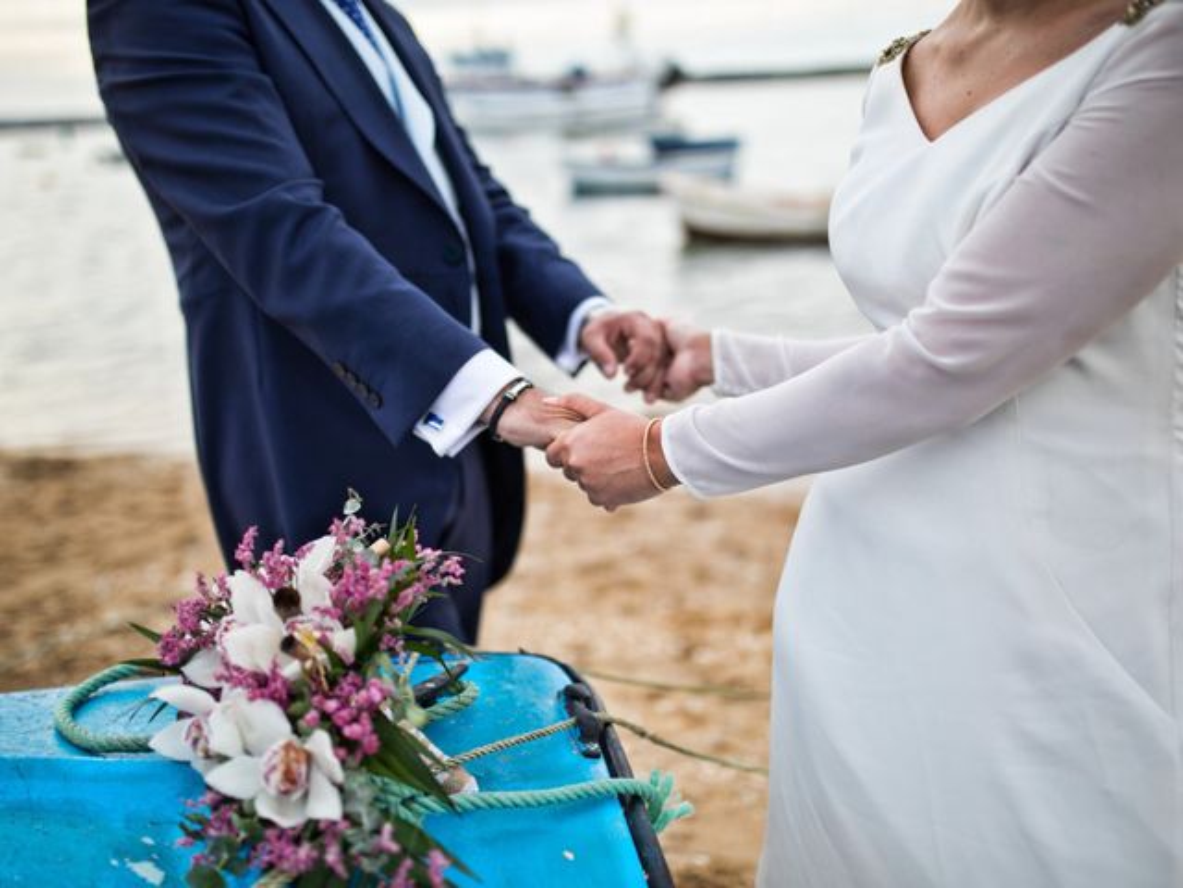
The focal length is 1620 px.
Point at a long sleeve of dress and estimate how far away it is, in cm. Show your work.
Location: (766, 359)
Opposite edges: (714, 367), (865, 337)
Apparent size = sqrt((865 - 714)^2 + (367 - 337)^2) = 154 px
Real size: about 13.9 cm
Distance = focal length * real size / apparent size = 1620 * 13.9 / 154 = 146.2 cm
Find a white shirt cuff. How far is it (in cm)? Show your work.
Location: (464, 402)
Opposite edges: (431, 448), (501, 357)
Apparent size = sqrt((501 - 431)^2 + (448 - 357)^2) = 115 px
Real size: about 9.8 cm
Distance = focal length * real size / apparent size = 1620 * 9.8 / 115 = 138.1 cm
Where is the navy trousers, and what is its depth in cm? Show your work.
Location: (468, 544)
Opposite edges: (455, 635), (479, 444)
Apparent size = sqrt((479 - 455)^2 + (635 - 444)^2) = 193 px
Real size: about 18.3 cm
Distance = focal length * real size / apparent size = 1620 * 18.3 / 193 = 153.6 cm
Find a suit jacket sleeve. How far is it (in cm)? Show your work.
Location: (525, 256)
Opposite edges: (407, 26), (562, 345)
Apparent size = sqrt((562 - 407)^2 + (345 - 26)^2) = 355 px
Real size: about 35.9 cm
Distance = focal length * real size / apparent size = 1620 * 35.9 / 355 = 163.8 cm
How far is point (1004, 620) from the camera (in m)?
1.12
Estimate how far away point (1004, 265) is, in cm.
106.9
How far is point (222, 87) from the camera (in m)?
1.36
